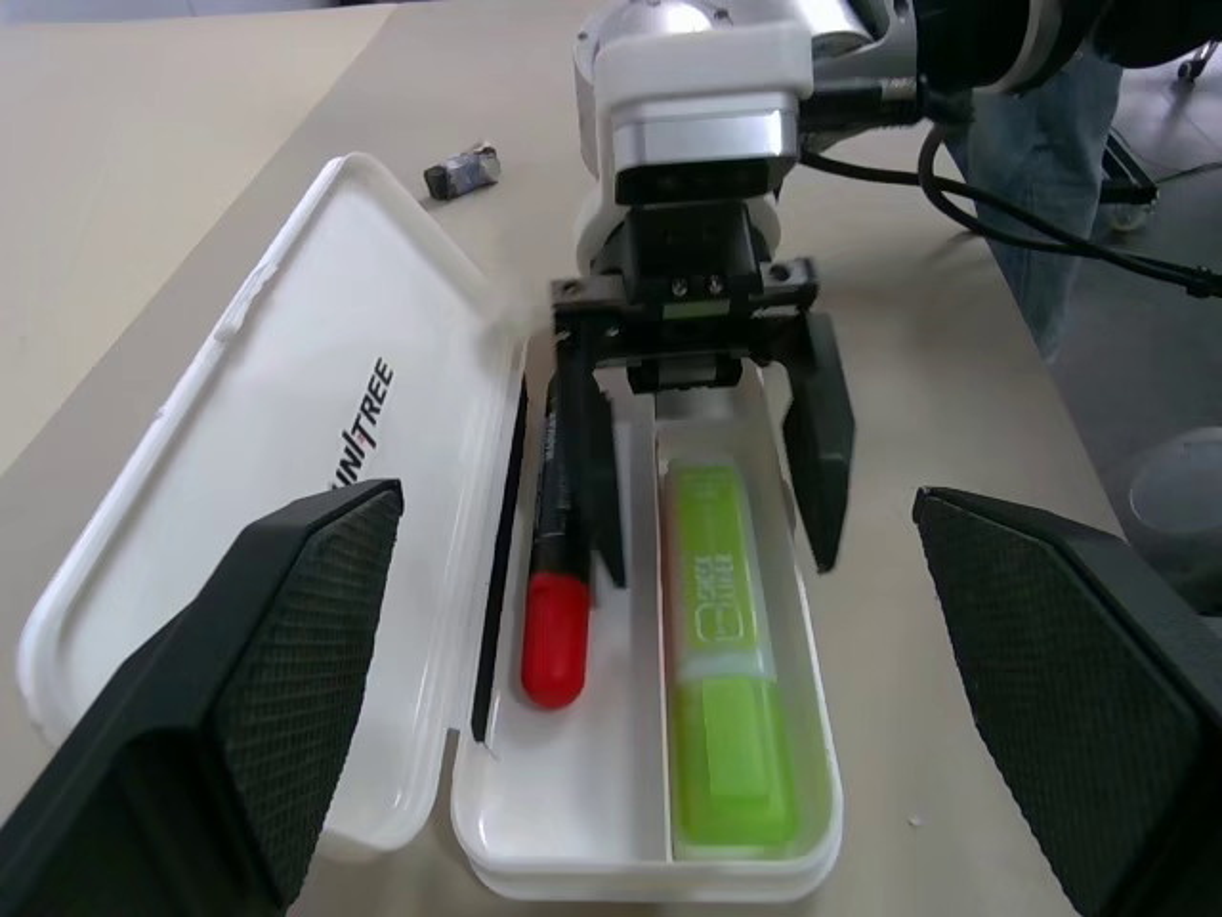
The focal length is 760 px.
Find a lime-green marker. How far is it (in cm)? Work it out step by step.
Location: (732, 772)
Opposite edges: (671, 660), (773, 657)
Span in pixels = sqrt((773 - 671)^2 + (660 - 657)^2) = 102 px
Actual span: about 2.5 cm
Distance = focal length * actual span / span in pixels = 760 * 2.5 / 102 = 18.6 cm
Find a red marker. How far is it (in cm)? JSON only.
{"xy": [558, 593], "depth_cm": 20.0}
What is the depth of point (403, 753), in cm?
17.1
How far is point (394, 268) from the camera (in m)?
0.24
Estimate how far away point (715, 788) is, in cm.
16.8
